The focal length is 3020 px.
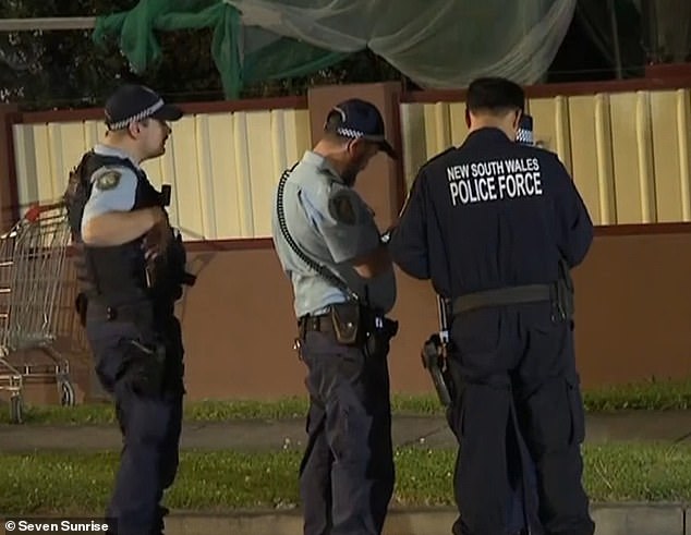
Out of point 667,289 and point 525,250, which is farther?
point 667,289

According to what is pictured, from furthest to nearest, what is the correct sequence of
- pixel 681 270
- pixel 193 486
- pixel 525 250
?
pixel 681 270 → pixel 193 486 → pixel 525 250

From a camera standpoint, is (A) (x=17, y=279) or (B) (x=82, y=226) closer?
(B) (x=82, y=226)

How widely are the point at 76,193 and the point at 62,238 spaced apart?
8.64 m

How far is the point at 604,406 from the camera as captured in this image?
18.2 metres

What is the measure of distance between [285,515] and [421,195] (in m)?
2.63

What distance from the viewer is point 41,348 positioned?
20.6m

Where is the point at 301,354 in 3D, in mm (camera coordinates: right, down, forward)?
(-179, 353, 12219)

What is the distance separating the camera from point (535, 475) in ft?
38.9

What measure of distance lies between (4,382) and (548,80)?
168 inches

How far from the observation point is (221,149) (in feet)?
67.9

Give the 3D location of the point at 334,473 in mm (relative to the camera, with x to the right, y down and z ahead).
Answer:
(-45, 812, 11914)

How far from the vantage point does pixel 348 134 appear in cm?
1193

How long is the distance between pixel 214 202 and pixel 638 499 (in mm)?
7663

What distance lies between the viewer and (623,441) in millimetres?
16484

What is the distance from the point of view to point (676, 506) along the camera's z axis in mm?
13414

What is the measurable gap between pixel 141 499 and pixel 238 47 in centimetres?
873

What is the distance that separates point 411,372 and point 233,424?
147 cm

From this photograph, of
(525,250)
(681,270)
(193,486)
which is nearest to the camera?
(525,250)

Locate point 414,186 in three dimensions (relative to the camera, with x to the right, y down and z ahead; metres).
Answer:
(0.27, -0.32, 11.90)

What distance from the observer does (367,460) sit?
11852mm

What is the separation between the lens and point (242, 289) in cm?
2023
